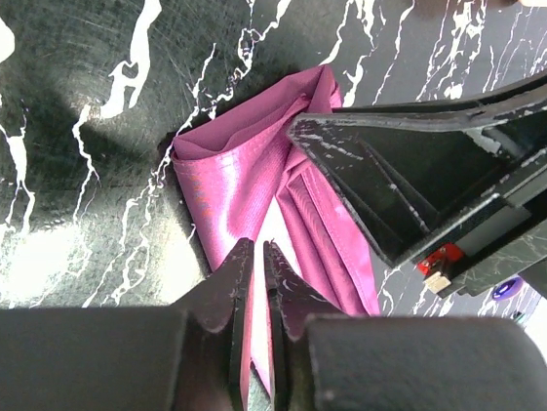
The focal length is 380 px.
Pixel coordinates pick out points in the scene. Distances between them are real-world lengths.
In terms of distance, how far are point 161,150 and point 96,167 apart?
2.9 centimetres

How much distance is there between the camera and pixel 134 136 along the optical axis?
0.160 meters

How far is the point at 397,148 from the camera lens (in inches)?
6.10

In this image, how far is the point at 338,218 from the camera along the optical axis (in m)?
0.211

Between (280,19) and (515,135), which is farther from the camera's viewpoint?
(280,19)

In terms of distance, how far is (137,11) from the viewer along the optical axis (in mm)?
145

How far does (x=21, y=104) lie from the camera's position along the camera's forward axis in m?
0.132

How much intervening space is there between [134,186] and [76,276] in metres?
0.047

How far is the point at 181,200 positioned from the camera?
0.185m

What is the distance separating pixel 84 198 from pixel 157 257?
4.7cm

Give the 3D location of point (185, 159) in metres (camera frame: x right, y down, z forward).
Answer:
(-0.037, -0.019, 0.160)

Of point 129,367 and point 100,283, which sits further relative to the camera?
point 100,283

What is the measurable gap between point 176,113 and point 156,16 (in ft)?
0.131

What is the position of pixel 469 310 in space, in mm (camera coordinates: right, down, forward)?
(253, 136, 494)

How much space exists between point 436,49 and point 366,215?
0.168 m

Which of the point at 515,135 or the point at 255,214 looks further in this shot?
the point at 255,214

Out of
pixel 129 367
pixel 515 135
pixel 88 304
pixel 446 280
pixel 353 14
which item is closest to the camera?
pixel 129 367

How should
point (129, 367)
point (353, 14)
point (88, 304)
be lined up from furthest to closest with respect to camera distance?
point (353, 14) > point (88, 304) > point (129, 367)

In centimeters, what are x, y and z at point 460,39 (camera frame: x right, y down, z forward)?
(13.8, -12.3, 28.0)

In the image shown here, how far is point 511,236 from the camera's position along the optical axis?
0.432 feet

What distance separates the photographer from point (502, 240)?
135 millimetres

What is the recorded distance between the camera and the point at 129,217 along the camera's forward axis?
0.563 feet
